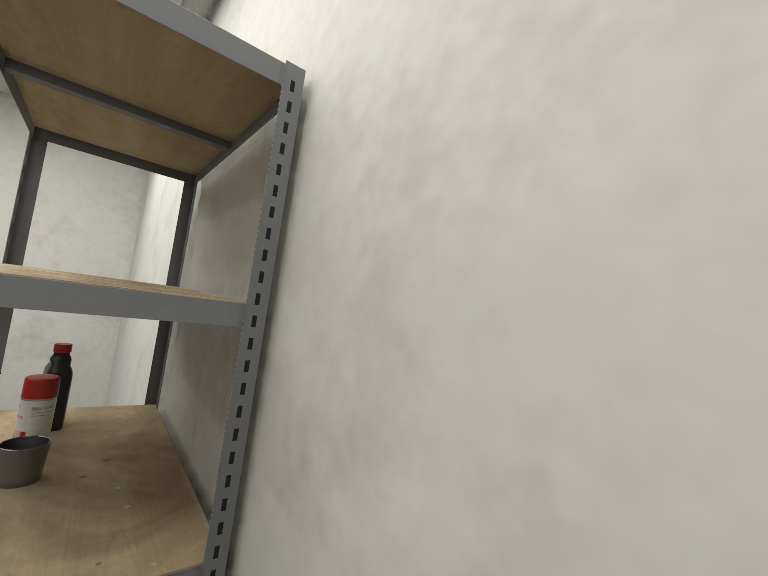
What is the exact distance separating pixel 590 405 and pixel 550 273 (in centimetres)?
9.2

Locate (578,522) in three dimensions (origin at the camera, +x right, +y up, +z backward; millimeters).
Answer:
(121, -146, -230)

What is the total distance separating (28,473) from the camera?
2.408 feet

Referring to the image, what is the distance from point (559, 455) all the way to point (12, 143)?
14.373ft

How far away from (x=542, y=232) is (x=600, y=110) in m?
0.09

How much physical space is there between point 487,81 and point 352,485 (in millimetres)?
435

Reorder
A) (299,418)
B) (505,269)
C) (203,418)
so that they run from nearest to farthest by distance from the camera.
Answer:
(505,269), (299,418), (203,418)

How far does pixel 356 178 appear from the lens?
0.50 m

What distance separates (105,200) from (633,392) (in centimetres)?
426.2

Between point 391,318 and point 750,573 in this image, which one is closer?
point 750,573

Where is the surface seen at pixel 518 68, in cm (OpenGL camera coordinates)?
(11.5, 18.8, -31.8)

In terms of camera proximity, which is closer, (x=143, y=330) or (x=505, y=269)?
(x=505, y=269)

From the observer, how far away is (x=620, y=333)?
228 millimetres

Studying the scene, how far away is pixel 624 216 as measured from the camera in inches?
9.29

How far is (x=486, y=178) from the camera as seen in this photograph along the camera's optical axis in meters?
0.33

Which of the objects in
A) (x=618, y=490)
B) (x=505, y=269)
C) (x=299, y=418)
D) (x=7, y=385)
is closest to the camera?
(x=618, y=490)

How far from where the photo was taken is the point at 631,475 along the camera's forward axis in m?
0.21

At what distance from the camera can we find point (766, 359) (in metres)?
0.18

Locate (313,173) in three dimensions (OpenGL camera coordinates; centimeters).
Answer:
(-11.7, 18.9, -61.3)

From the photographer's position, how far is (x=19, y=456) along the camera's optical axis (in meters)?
0.72

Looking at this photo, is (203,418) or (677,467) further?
(203,418)

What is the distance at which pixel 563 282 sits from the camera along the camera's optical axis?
0.26m

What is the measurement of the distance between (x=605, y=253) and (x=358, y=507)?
13.62 inches
